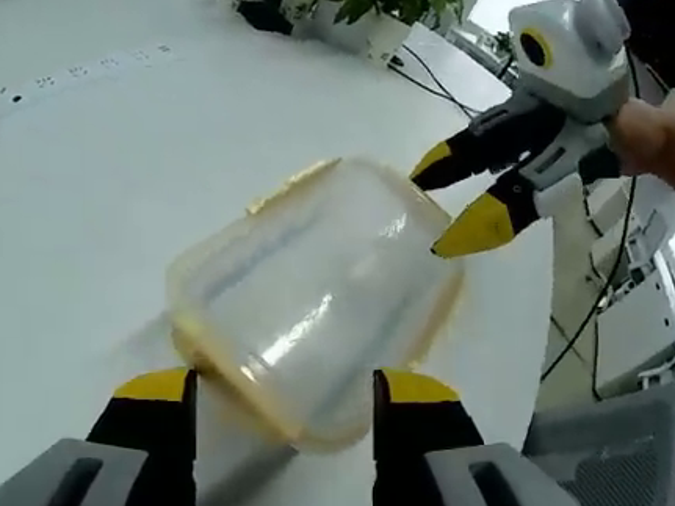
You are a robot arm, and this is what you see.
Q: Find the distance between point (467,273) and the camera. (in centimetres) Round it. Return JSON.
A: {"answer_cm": 33}
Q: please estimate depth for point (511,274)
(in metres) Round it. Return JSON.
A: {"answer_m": 0.37}
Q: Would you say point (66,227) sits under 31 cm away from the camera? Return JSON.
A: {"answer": true}
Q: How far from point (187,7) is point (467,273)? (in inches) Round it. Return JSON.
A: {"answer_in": 25}
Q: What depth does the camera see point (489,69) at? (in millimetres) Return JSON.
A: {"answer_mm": 2434}
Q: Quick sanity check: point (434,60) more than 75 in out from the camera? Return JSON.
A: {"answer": false}
